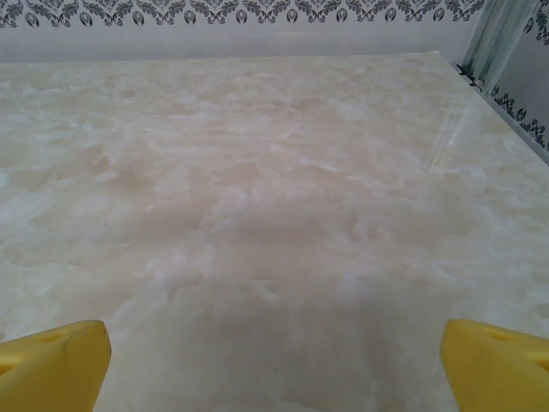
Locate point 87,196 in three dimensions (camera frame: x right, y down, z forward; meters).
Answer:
(-0.138, -0.010, 0.247)

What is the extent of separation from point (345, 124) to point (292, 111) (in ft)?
0.173

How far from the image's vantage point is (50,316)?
0.601 feet

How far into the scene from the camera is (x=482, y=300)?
19.2 centimetres

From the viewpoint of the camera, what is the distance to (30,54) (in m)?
0.406

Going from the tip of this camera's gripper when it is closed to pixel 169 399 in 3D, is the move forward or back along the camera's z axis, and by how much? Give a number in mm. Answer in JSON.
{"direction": "forward", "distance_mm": 63}

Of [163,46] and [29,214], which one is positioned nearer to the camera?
[29,214]

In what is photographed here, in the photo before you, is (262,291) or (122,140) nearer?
(262,291)

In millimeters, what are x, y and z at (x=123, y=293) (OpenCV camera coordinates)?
(-87, 48, 193)

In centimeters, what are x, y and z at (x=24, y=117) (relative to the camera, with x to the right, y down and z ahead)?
(-23.9, -8.8, 31.9)

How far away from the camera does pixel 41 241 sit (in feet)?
0.715

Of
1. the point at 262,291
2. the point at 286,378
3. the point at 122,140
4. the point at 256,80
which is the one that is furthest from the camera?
the point at 256,80

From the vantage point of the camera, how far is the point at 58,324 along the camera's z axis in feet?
0.590

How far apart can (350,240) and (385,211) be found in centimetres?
3.9

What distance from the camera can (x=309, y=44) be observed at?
0.422m

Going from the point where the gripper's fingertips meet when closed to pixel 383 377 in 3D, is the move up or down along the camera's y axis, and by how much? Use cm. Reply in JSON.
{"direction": "down", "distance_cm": 4.6}

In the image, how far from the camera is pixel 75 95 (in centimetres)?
34.7

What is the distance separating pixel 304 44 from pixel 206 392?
15.75 inches

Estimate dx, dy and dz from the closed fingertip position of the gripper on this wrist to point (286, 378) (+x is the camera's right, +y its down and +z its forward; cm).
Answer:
(0.5, 4.6, 7.0)

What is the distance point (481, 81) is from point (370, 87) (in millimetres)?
184

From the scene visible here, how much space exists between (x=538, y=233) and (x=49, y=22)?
52.0 centimetres

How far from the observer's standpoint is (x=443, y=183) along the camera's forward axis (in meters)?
0.259

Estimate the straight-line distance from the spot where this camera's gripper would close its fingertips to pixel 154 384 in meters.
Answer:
0.101

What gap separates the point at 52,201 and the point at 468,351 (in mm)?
267

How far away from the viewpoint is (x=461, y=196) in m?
0.250

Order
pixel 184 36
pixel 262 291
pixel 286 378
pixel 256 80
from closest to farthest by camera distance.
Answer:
pixel 286 378
pixel 262 291
pixel 256 80
pixel 184 36
